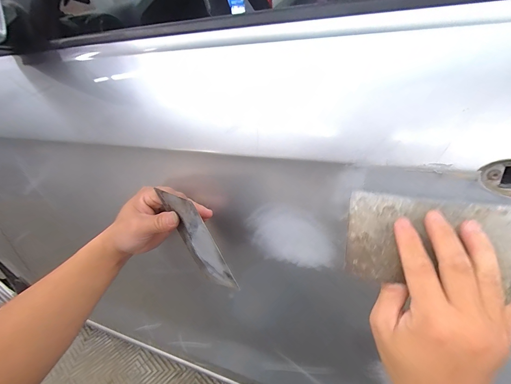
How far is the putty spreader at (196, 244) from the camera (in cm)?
30.4
